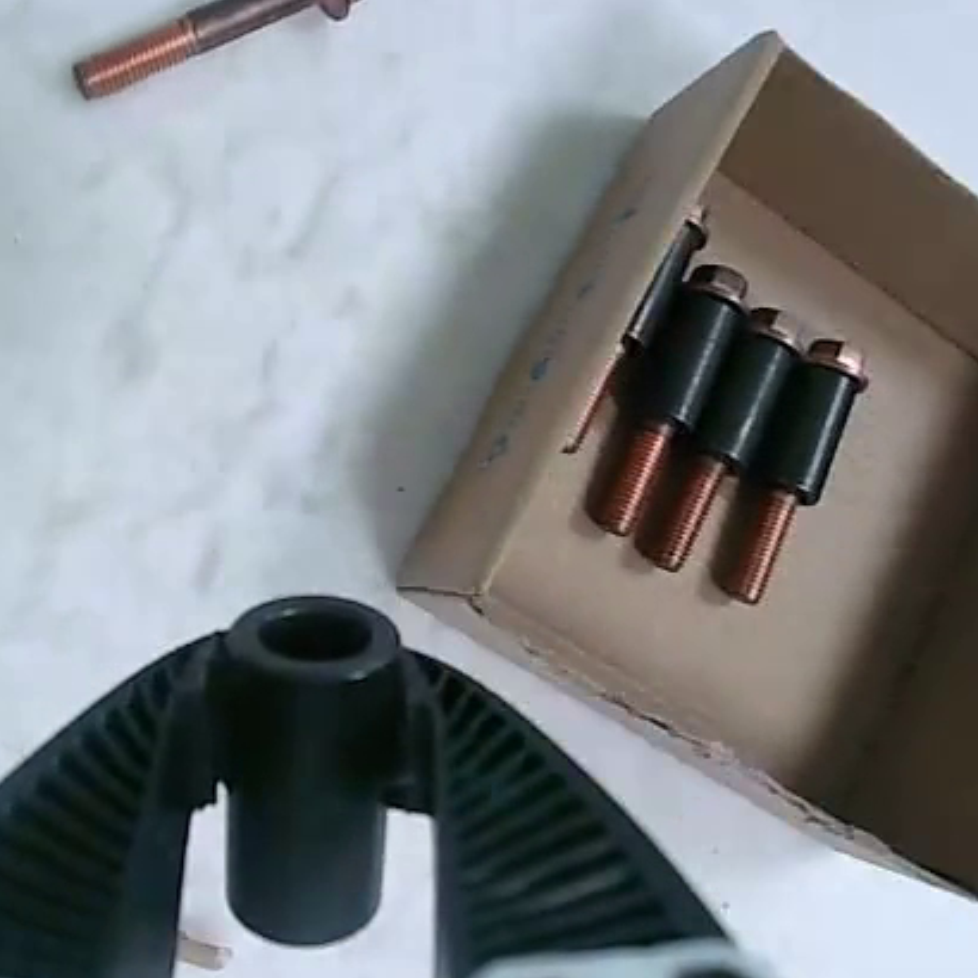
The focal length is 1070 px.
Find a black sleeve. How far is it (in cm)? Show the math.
Position in the image: (304, 774)
Edge pixels: (309, 598), (338, 940)
Apparent size = √((338 − 309)² + (940 − 598)²) = 343 px
Physical size ≈ 4.2 cm
Depth = focal length × physical size ÷ apparent size = 1070 × 4.2 ÷ 343 = 13.1 cm
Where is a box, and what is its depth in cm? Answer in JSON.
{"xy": [530, 449], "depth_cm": 23.6}
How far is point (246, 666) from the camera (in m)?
0.119
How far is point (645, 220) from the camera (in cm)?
25.3
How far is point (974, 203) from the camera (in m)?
0.260
